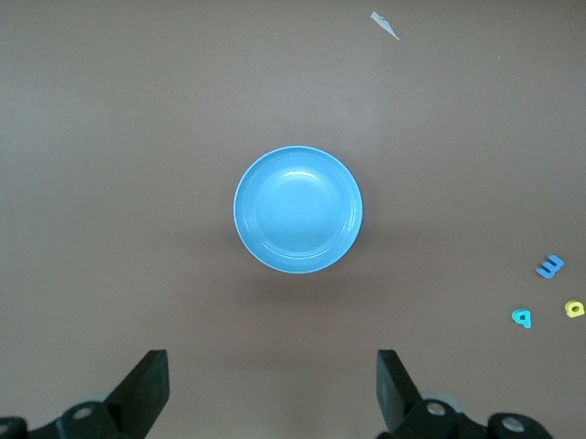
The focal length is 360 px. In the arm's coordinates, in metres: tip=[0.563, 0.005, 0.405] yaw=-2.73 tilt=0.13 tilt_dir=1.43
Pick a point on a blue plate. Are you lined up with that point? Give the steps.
Blue plate: pixel (298, 201)
Where the gripper would land: (307, 211)
Error right in the image ≈ -0.014 m
Error up in the image ≈ 0.016 m
Image right, in the arm's axes = (cos(yaw), sin(yaw)) = (cos(-2.73), sin(-2.73)) = (-0.916, -0.400)
Image up, in the arm's axes = (-sin(yaw), cos(yaw)) = (0.400, -0.916)
Move = error right × image right + error up × image up = -0.014 × (-0.916, -0.400) + 0.016 × (0.400, -0.916) = (0.019, -0.009) m
Target = tip + move = (0.563, 0.005) + (0.019, -0.009) = (0.582, -0.004) m
Distance to move = √(0.019² + (-0.009)²) = 0.021 m
Lined up (within 0.02 m)? 0.021 ≥ 0.02, so no
